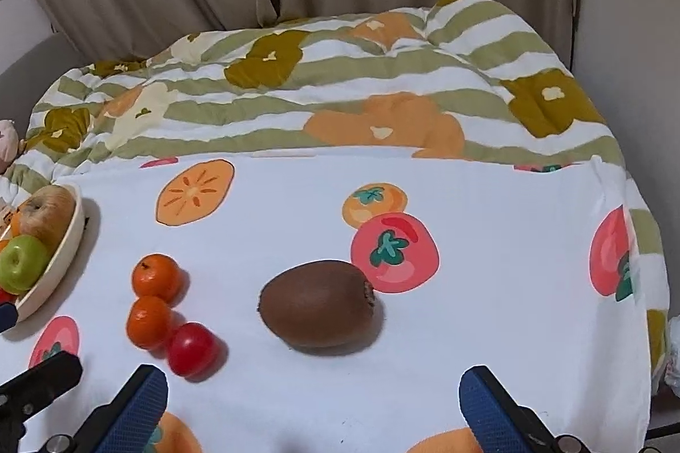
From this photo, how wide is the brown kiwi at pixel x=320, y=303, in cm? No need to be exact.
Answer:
6 centimeters
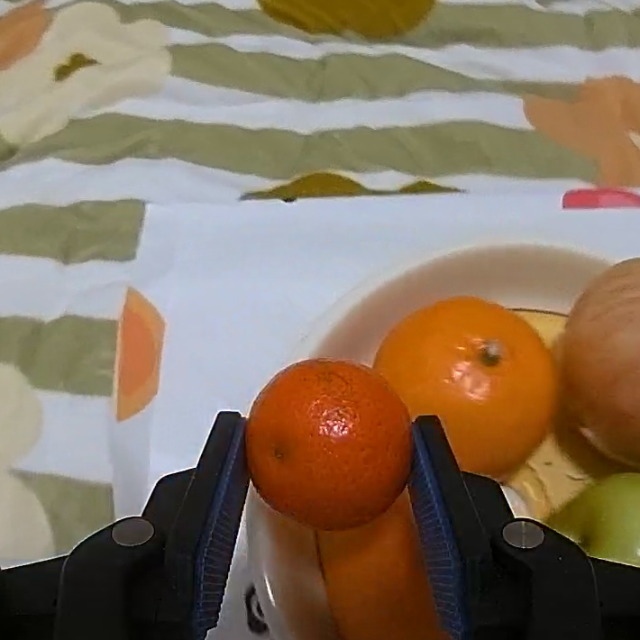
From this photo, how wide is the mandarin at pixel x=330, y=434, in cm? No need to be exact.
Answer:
3 centimeters
